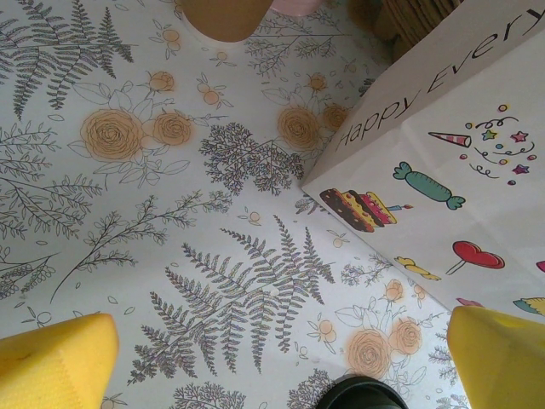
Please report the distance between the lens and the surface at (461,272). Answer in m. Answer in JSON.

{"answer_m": 0.232}

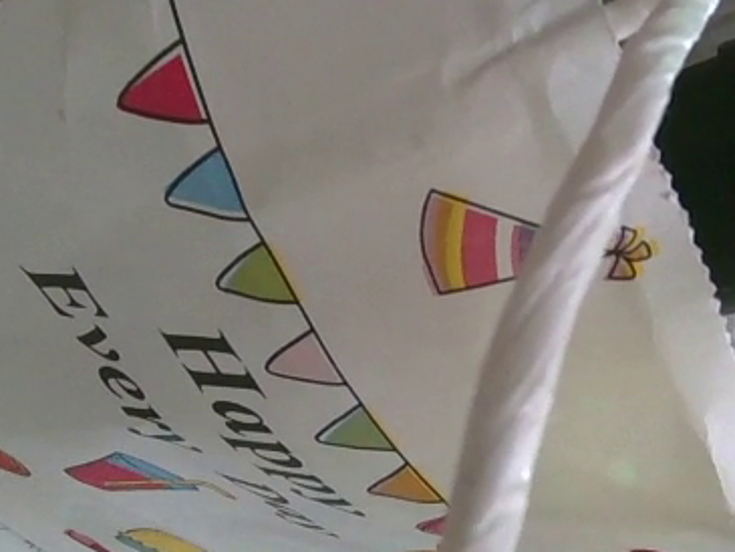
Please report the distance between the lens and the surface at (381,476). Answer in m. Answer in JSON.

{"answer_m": 0.142}

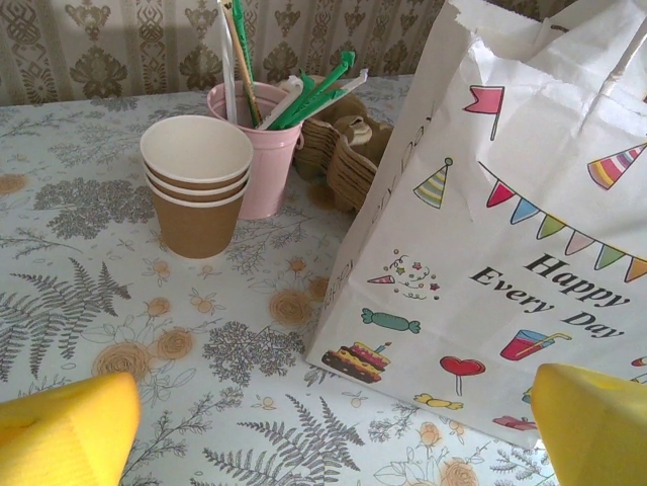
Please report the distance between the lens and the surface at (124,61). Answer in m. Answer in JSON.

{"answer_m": 0.530}

